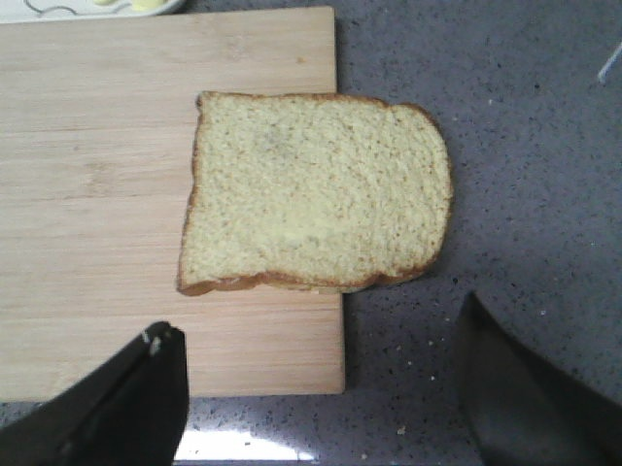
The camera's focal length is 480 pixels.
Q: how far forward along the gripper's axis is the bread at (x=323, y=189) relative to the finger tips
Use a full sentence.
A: Along where the gripper points, the separation between its tips and the bread at (x=323, y=189) is 148 mm.
